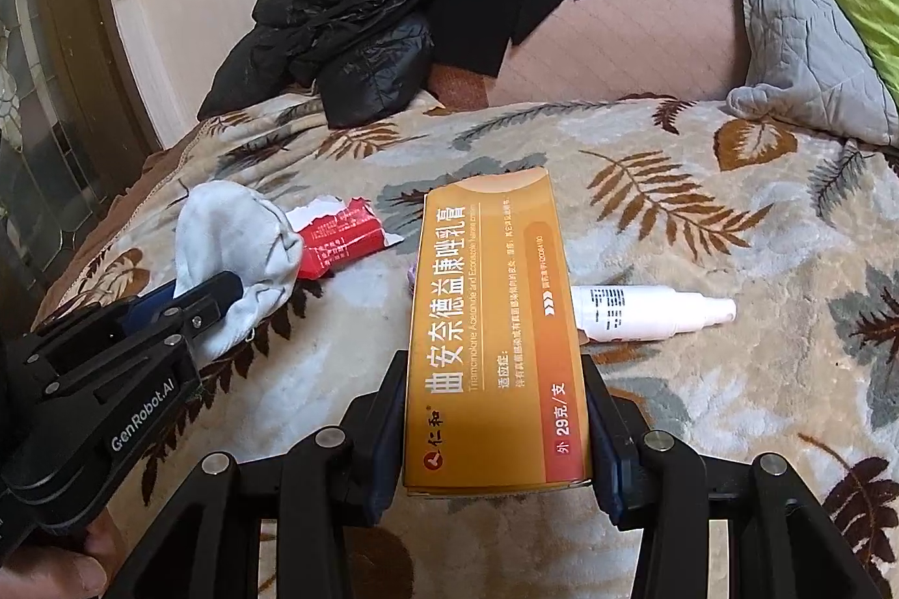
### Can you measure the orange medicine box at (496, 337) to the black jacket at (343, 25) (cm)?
About 52.5 centimeters

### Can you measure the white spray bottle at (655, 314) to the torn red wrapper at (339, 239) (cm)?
About 20.5 centimeters

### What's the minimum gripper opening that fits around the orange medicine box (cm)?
About 4.5 centimeters

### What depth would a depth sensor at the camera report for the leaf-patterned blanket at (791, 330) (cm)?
About 18.4 centimeters

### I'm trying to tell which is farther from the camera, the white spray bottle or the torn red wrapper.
The torn red wrapper

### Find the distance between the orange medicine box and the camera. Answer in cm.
About 10.4 centimeters

